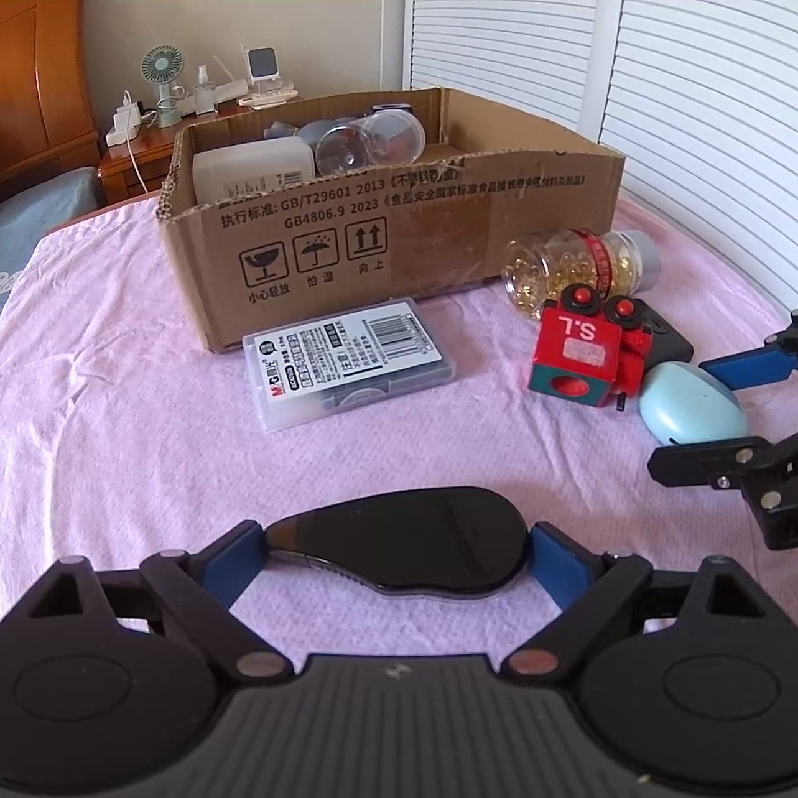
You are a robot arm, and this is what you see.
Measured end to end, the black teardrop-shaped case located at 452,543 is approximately 0.082m.
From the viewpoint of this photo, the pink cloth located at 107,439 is 0.186m away.
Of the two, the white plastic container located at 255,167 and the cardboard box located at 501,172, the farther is the white plastic container.
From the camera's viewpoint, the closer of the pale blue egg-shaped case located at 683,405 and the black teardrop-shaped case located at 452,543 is the black teardrop-shaped case.
